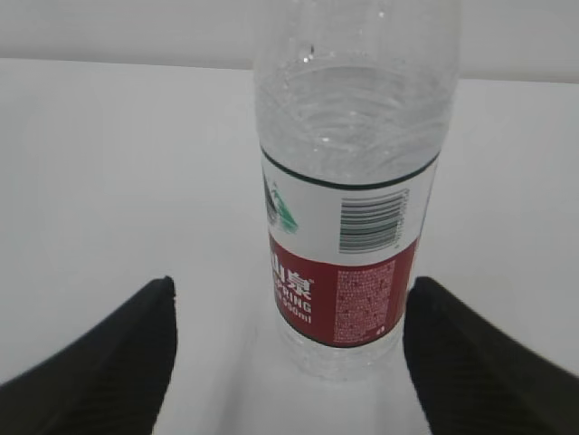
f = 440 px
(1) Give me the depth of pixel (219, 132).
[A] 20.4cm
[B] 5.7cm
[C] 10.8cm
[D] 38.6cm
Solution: D
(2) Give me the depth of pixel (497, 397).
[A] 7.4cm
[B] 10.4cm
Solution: A
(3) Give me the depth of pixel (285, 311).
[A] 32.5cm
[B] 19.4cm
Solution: B
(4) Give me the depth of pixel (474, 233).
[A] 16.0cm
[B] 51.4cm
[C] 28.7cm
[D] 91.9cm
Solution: C
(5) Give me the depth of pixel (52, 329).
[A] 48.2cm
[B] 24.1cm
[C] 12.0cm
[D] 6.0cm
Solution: B
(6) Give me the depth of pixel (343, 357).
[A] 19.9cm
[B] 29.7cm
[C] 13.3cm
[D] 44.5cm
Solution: A
